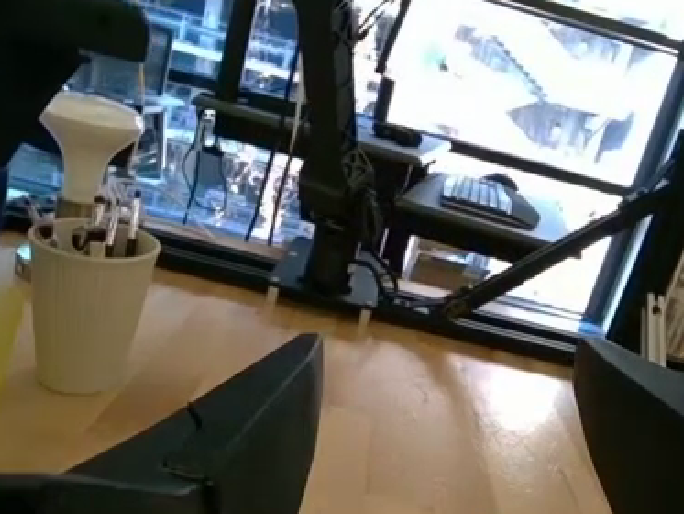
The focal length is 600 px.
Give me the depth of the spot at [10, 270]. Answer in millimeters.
Looks like 599 mm.

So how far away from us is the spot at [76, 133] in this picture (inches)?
Roughly 21.9 in.

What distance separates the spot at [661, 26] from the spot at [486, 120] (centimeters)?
My estimate is 103.3 cm.

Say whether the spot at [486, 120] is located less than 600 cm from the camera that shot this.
yes

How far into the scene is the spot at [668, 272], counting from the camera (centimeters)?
Depth: 64.3 cm.

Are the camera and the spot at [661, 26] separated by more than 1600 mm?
yes

